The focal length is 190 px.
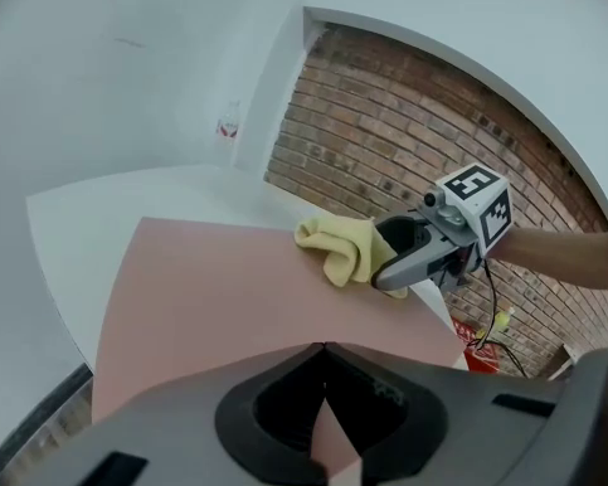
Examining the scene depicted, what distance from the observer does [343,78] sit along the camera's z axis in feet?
1.977

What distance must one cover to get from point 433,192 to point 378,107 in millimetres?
608

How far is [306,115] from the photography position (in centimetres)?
69.8

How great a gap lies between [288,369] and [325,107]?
840mm

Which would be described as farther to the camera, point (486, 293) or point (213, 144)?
point (486, 293)

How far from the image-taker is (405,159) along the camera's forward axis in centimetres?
63.0

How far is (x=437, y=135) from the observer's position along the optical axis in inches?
21.97

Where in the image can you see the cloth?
[332, 246]

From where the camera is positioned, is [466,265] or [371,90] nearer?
[466,265]

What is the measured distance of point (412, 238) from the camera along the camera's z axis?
23.2cm

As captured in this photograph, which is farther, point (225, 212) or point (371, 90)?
point (371, 90)

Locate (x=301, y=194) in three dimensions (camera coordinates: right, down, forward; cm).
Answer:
(-1.2, -21.1, 82.0)

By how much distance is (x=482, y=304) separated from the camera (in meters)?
0.676

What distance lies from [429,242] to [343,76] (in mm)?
768

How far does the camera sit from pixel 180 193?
0.370 m

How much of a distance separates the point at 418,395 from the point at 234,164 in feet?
2.500

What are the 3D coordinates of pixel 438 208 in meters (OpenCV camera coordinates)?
(0.161, -0.044, 0.197)

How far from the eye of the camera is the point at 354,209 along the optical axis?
30.07 inches
